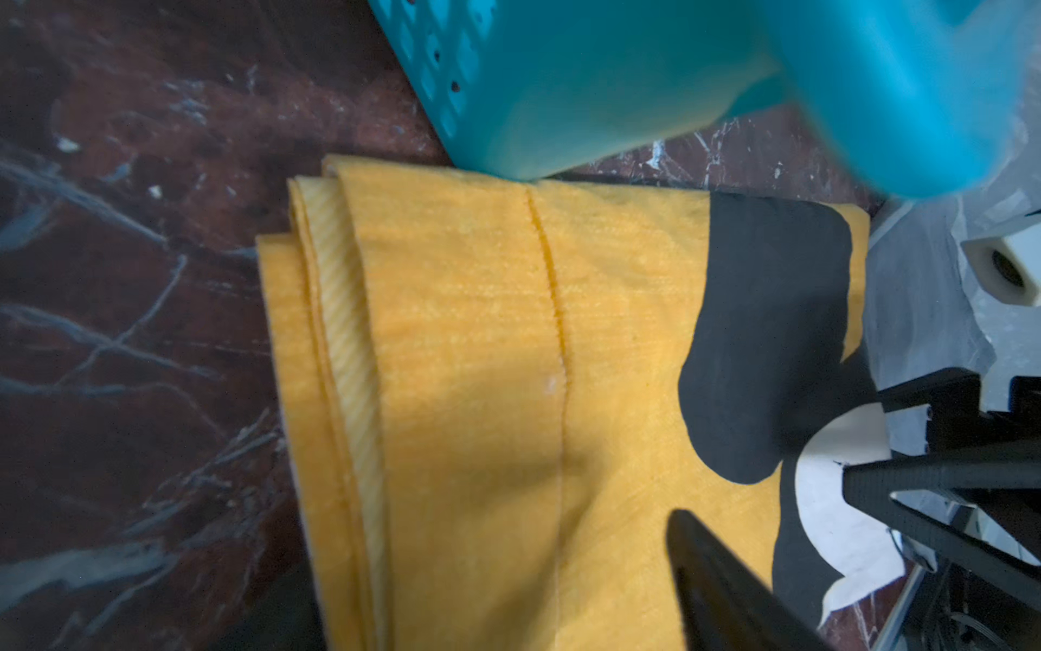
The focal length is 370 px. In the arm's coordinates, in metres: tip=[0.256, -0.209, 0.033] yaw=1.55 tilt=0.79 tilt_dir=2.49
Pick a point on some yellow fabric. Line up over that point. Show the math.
Yellow fabric: at (529, 304)
Where the gripper would land: (518, 529)
Gap right in the image ≈ -0.002 m
Gap up in the image ≈ 0.054 m
Image right, in the arm's axes = (cos(yaw), sin(yaw)) = (cos(1.55), sin(1.55)) = (0.021, 1.000)
Image up, in the arm's axes = (-sin(yaw), cos(yaw)) = (-1.000, 0.021)
Move = gap right × image right + gap up × image up = -0.002 × (0.021, 1.000) + 0.054 × (-1.000, 0.021) = (-0.054, -0.001) m
Goal = tip + move = (0.256, -0.209) + (-0.054, -0.001) = (0.202, -0.210) m
Length of the move = √((-0.054)² + (-0.001)²) = 0.054 m
Lined up already (within 0.02 m)? 0.054 ≥ 0.02, so no
